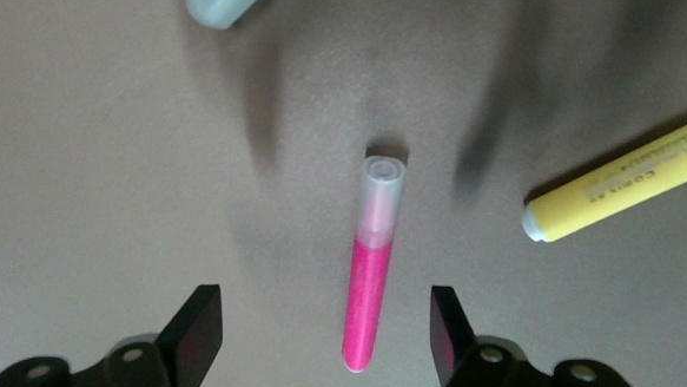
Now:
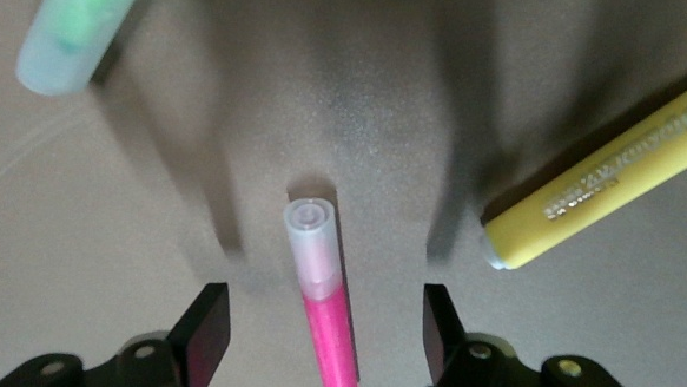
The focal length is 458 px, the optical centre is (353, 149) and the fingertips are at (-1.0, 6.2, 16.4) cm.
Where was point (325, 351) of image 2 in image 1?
[361, 301]
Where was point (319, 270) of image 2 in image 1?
[380, 220]
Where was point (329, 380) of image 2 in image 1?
[354, 331]
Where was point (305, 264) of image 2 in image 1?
[369, 212]
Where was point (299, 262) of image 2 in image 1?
[364, 208]
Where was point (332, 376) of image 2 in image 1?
[358, 328]
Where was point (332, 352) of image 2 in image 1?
[366, 303]
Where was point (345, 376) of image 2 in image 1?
[369, 330]
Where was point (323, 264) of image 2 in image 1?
[385, 215]
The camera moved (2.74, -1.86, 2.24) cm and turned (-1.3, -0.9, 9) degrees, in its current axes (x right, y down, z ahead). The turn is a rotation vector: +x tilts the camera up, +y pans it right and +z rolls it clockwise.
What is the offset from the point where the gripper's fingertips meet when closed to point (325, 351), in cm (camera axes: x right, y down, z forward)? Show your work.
Match in image 1: (361, 301)
Lens distortion: small
With the camera's turn undone = (361, 301) rotated by (1.3, 0.9, -9) degrees = (391, 286)
Parallax in x = 391 - 325 = 66 px
Pixels from centre = 391 - 353 = 38 px
Depth = (focal length × move right - pixels from centre × move ahead) / parallax = (458 × 2.74 - 38 × 2.24) / 66 = (1254.92 - 85.12) / 66 = 1169.8 / 66 = 17.7 cm
Right of the camera = (x - centre x) × depth / focal length = (325 - 353) × 17.7 / 458 = -1.1 cm
Down from the camera = (y - centre y) × depth / focal length = (351 - 149) × 17.7 / 458 = 7.8 cm
From the fingertips = (right, down, depth) - fingertips = (-1.1, 7.8, 17.7) - (-1.0, 6.2, 16.4) = (-0.1, 1.6, 1.3) cm
Between the fingers? maybe
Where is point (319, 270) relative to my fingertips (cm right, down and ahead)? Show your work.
Match in image 1: (380, 220)
Lens distortion: small
With the camera's turn undone = (380, 220) rotated by (1.3, 0.9, -9) degrees = (397, 204)
Parallax in x = 397 - 319 = 78 px
Pixels from centre = 397 - 353 = 44 px
Depth = (focal length × move right - pixels from centre × move ahead) / parallax = (458 × 2.74 - 44 × 2.24) / 78 = (1254.92 - 98.56) / 78 = 1156.36 / 78 = 14.8 cm
Right of the camera = (x - centre x) × depth / focal length = (319 - 353) × 14.8 / 458 = -1.1 cm
Down from the camera = (y - centre y) × depth / focal length = (270 - 149) × 14.8 / 458 = 3.9 cm
From the fingertips = (right, down, depth) - fingertips = (-1.1, 3.9, 14.8) - (-1.0, 6.2, 16.4) = (-0.1, -2.3, -1.6) cm
Between the fingers? no
